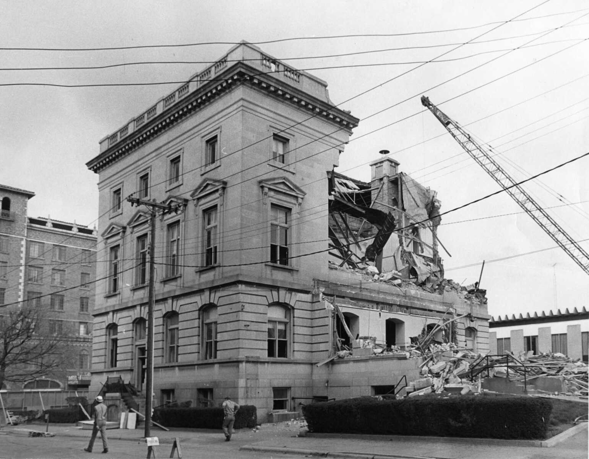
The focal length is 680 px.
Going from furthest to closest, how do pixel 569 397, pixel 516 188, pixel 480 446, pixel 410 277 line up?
pixel 516 188, pixel 410 277, pixel 569 397, pixel 480 446

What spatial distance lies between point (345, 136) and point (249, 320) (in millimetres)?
13153

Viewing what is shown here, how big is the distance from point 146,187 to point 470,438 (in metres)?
28.5

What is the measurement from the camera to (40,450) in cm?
2419

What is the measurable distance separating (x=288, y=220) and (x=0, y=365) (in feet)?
96.6

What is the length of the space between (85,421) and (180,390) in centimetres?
532

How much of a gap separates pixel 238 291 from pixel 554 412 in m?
15.8

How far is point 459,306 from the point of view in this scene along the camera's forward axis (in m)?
45.3

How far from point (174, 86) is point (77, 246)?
2476 cm

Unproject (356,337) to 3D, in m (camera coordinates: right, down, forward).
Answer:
(3.33, 5.76, 36.12)

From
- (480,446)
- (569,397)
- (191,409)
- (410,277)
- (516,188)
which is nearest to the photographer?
(480,446)

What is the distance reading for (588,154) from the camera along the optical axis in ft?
46.6

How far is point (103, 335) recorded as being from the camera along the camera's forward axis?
44.6 m

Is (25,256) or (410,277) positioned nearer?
(25,256)

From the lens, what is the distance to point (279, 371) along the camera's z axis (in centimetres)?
3338

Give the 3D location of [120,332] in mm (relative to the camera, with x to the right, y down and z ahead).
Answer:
(-11038, 6535, 42844)

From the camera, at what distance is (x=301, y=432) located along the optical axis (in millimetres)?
25000

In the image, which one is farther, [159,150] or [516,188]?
[516,188]

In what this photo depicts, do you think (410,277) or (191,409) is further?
(410,277)

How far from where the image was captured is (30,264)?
139ft

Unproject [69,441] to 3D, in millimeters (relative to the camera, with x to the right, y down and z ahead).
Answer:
(-9526, 8973, 28719)

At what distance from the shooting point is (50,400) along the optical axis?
5756cm

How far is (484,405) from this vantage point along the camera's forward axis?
19594 mm
